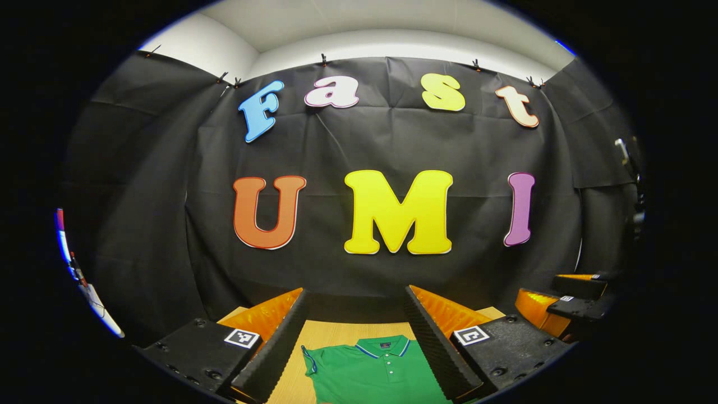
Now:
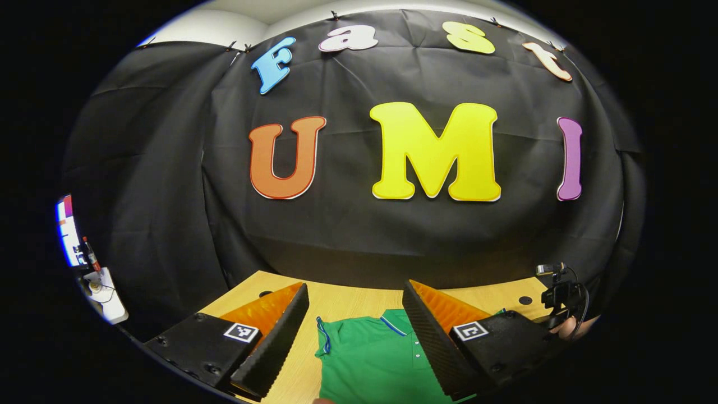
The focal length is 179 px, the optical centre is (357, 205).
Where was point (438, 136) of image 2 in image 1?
[401, 202]
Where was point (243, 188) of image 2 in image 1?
[226, 234]
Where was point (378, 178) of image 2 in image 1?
[349, 236]
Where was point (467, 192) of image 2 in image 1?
[423, 247]
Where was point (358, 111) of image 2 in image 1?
[334, 175]
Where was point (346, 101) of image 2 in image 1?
[324, 163]
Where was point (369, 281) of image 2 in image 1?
[342, 318]
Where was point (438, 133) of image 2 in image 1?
[401, 200]
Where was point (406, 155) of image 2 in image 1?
[373, 219]
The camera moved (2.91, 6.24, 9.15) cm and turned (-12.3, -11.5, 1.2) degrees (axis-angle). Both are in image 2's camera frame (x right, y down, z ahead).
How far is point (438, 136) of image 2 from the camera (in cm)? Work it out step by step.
In image 1: (401, 202)
Lens distortion: too large to triangulate
Estimated depth ≈ 34.9 cm
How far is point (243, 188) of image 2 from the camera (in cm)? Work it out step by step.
In image 1: (226, 234)
Lens distortion: too large to triangulate
Estimated depth ≈ 49.7 cm
